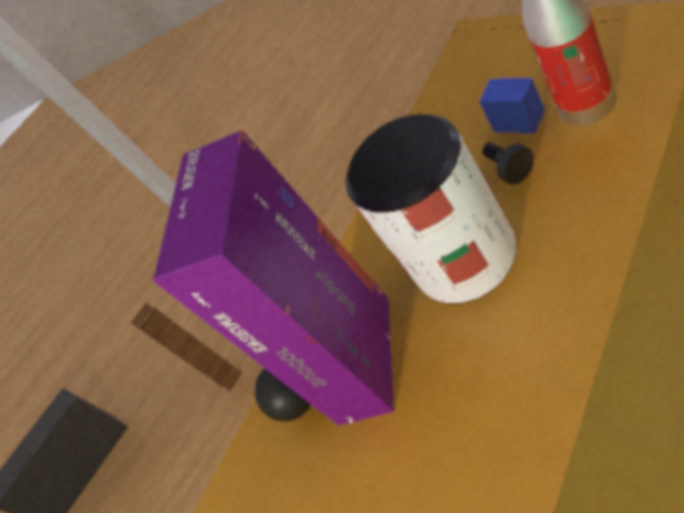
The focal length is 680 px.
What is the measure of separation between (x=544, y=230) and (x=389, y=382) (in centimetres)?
14.2

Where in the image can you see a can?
(433,207)

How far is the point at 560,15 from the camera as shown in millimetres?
407

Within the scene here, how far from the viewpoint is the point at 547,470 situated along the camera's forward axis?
0.363 meters

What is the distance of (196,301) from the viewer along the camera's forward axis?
0.332m

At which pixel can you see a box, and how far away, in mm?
(277, 280), 342 mm

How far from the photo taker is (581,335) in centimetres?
39.3

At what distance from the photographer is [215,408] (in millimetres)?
2295

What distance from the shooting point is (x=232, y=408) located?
2.259 m

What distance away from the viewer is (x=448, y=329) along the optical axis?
441 mm

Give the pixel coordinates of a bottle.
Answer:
(564,36)

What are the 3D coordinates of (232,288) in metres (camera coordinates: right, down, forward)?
(-0.051, 0.014, 0.324)

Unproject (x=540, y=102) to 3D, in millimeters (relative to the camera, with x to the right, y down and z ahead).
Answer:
(149, -116, 496)

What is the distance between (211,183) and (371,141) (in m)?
0.111

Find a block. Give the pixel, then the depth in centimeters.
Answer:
(512, 106), 48.1 centimeters

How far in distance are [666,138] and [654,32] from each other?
109 mm

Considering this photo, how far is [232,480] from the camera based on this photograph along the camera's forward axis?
462 millimetres
